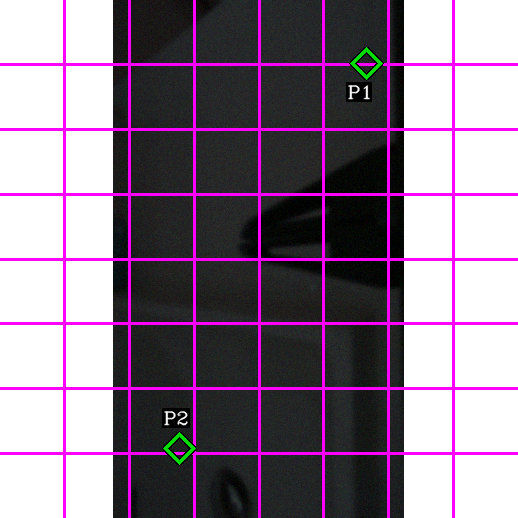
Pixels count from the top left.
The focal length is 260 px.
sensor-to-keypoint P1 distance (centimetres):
23
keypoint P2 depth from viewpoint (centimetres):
41
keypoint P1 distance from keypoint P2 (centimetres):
56
